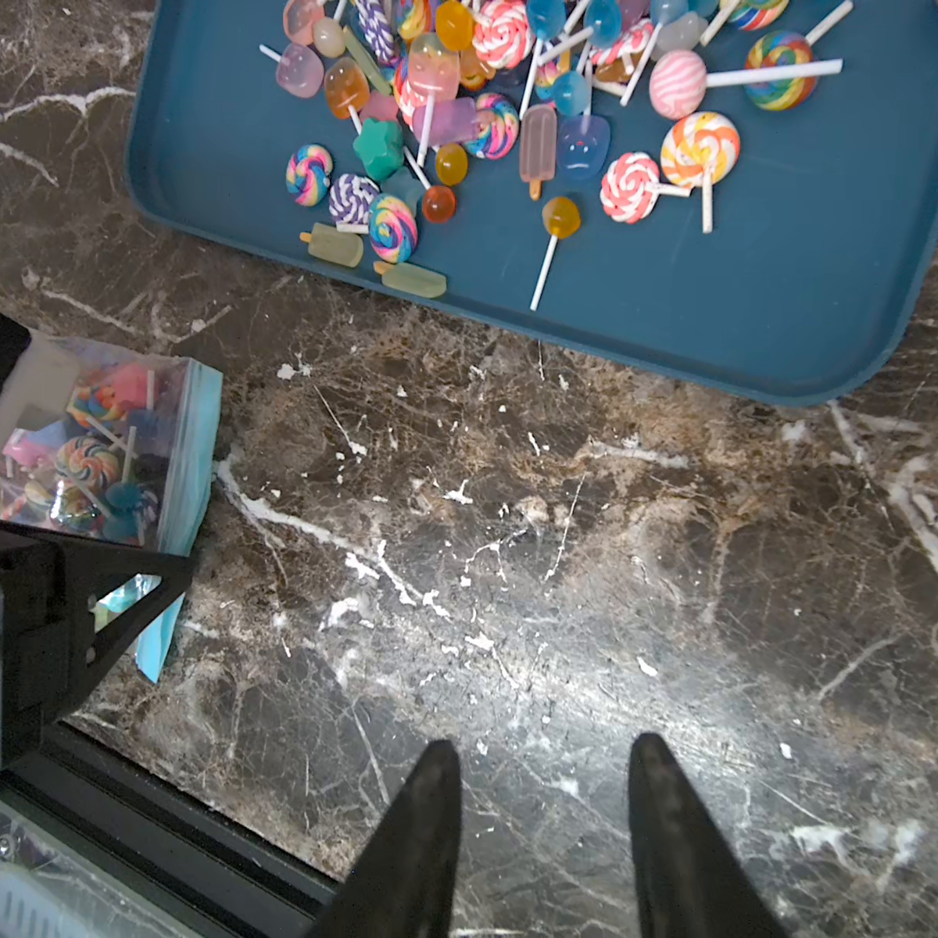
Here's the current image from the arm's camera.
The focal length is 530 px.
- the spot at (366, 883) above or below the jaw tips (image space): Below.
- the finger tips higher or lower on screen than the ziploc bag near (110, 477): Lower.
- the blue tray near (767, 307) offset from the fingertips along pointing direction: 0.140 metres.
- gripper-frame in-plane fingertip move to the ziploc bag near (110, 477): Left 0.228 metres and down 0.040 metres.
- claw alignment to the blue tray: Right 0.083 metres and up 0.049 metres.
